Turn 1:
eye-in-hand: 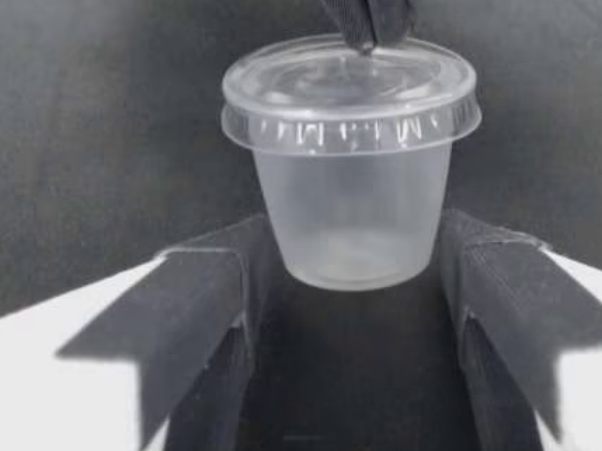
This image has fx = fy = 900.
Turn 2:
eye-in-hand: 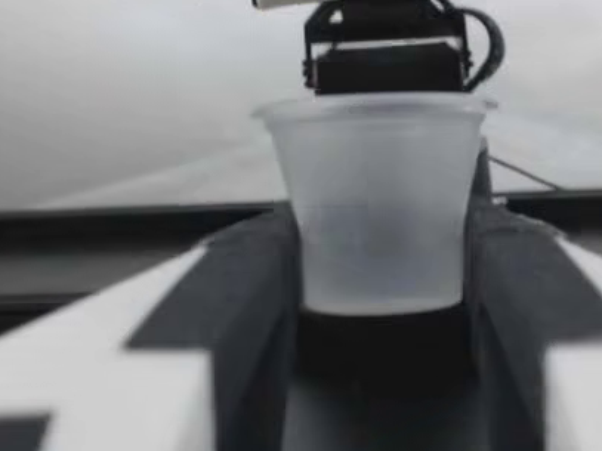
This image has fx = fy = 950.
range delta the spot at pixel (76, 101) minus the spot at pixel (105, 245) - 15 cm
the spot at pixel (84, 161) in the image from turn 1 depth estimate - 18 cm
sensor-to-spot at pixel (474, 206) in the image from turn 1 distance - 17 cm
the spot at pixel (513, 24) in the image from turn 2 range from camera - 85 cm
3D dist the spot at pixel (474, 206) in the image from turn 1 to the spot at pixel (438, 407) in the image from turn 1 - 4 cm
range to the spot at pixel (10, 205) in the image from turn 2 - 91 cm
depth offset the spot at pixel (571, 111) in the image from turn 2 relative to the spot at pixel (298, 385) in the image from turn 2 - 36 cm
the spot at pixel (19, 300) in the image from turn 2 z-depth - 60 cm
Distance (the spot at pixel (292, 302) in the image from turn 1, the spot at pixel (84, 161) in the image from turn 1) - 5 cm
